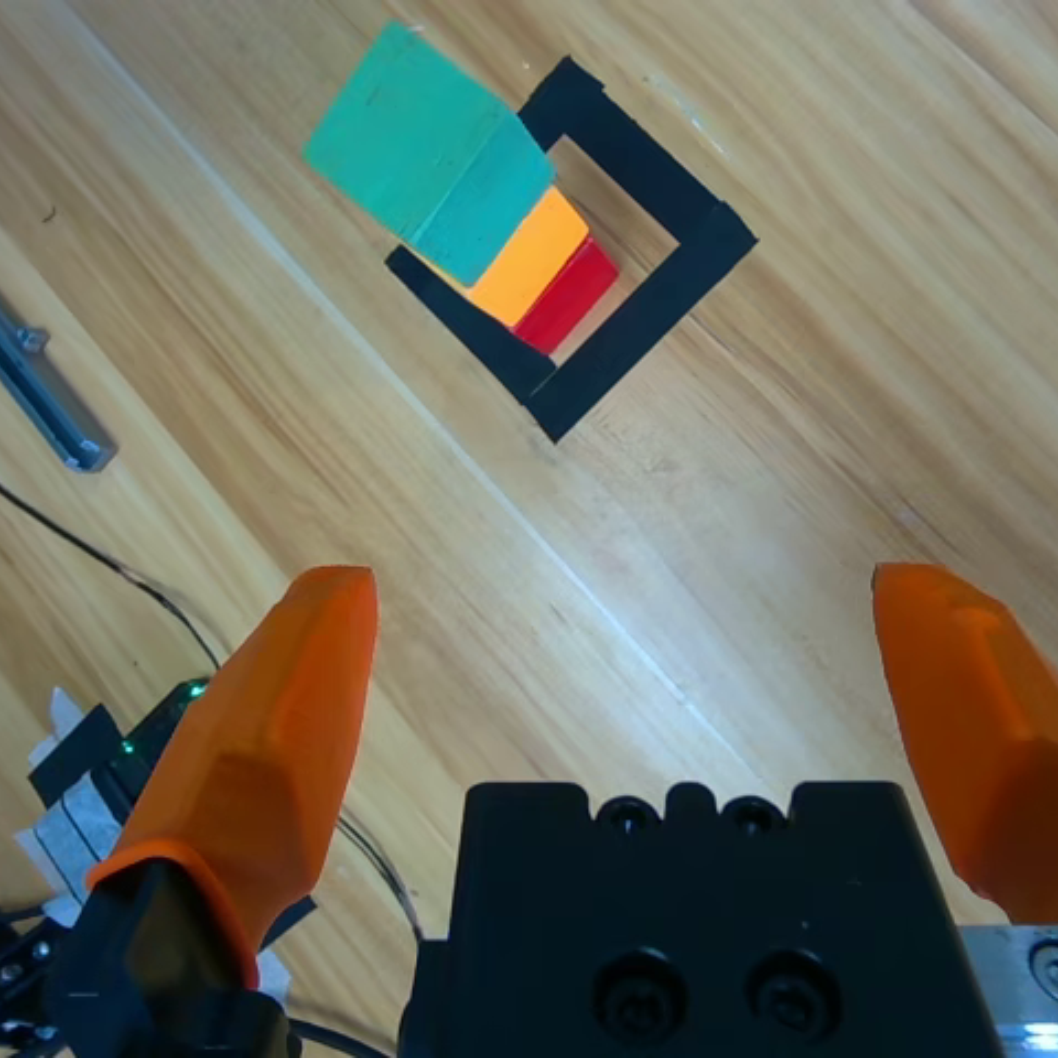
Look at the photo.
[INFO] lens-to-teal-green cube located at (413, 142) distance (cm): 21
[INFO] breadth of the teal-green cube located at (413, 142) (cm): 5
